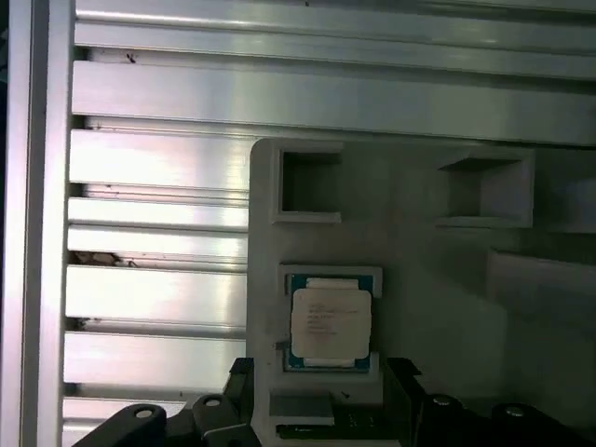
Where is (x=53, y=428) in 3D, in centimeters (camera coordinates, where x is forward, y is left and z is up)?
(21.8, 14.5, -12.0)

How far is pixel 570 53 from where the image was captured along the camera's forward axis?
220 mm

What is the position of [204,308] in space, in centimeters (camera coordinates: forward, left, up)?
(21.9, 5.5, -4.7)

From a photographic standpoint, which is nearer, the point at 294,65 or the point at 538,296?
the point at 538,296

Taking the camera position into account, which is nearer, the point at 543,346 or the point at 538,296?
the point at 538,296

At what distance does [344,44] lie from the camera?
21.6cm

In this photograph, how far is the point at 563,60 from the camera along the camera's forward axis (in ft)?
0.72

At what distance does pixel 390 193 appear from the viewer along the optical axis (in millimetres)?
212

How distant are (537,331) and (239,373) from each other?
0.610 ft

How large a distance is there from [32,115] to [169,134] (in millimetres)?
80

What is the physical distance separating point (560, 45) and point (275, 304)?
0.753ft

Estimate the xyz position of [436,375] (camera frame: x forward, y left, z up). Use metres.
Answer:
(0.218, -0.083, -0.087)

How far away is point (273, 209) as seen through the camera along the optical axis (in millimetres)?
176

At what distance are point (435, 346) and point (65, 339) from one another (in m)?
0.22

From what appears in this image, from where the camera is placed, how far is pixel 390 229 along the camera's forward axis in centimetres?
21.3

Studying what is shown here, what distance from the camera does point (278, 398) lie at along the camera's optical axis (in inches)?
8.30

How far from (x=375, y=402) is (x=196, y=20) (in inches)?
9.77

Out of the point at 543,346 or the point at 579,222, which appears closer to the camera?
the point at 579,222

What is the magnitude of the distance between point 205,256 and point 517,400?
207 mm

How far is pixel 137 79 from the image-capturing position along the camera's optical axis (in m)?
0.21

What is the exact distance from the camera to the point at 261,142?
21.0 centimetres
